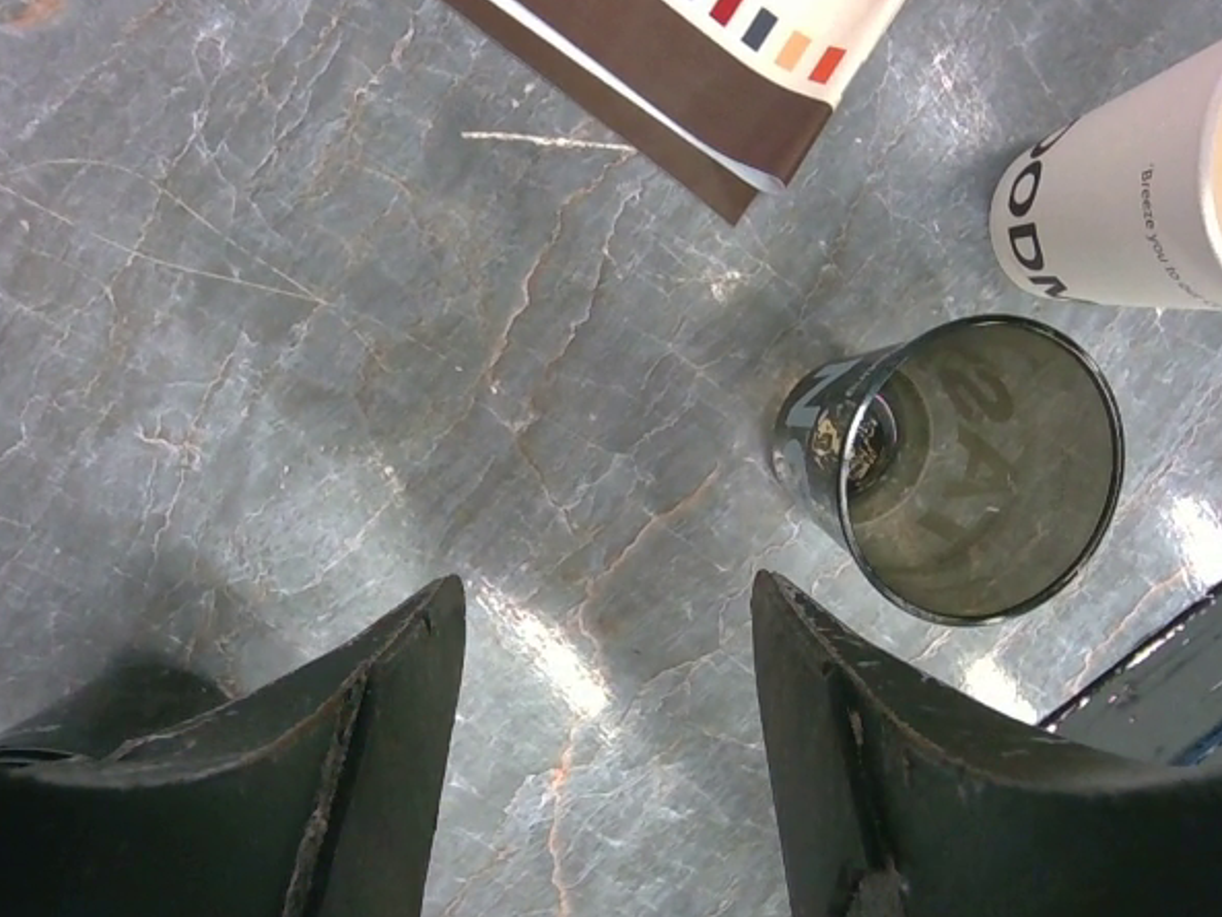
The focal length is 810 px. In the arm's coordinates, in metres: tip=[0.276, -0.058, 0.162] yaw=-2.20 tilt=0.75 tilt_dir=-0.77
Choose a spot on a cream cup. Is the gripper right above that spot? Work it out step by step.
Cream cup: pixel (1161, 190)
Spot straight below the gripper: (556, 484)
Offset right in the image ≈ 0.164 m
Offset up in the image ≈ 0.091 m
Image right, in the arm's axes = (cos(yaw), sin(yaw)) = (cos(-2.20), sin(-2.20)) = (-0.589, -0.808)
Image up, in the arm's axes = (-sin(yaw), cos(yaw)) = (0.808, -0.589)
Move = offset right × image right + offset up × image up = 0.164 × (-0.589, -0.808) + 0.091 × (0.808, -0.589) = (-0.023, -0.186) m
New position = tip + move = (0.276, -0.058) + (-0.023, -0.186) = (0.253, -0.244) m
Length of the move = √((-0.023)² + (-0.186)²) = 0.187 m
Lined up (within 0.02 m)? 0.187 ≥ 0.02, so no
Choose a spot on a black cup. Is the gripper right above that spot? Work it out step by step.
Black cup: pixel (975, 479)
Spot straight below the gripper: (556, 484)
Offset right in the image ≈ 0.146 m
Offset up in the image ≈ 0.004 m
Image right, in the arm's axes = (cos(yaw), sin(yaw)) = (cos(-2.20), sin(-2.20)) = (-0.589, -0.808)
Image up, in the arm's axes = (-sin(yaw), cos(yaw)) = (0.808, -0.589)
Move = offset right × image right + offset up × image up = 0.146 × (-0.589, -0.808) + 0.004 × (0.808, -0.589) = (-0.083, -0.120) m
New position = tip + move = (0.276, -0.058) + (-0.083, -0.120) = (0.193, -0.178) m
Length of the move = √((-0.083)² + (-0.120)²) = 0.146 m
Lined up (within 0.02 m)? 0.146 ≥ 0.02, so no
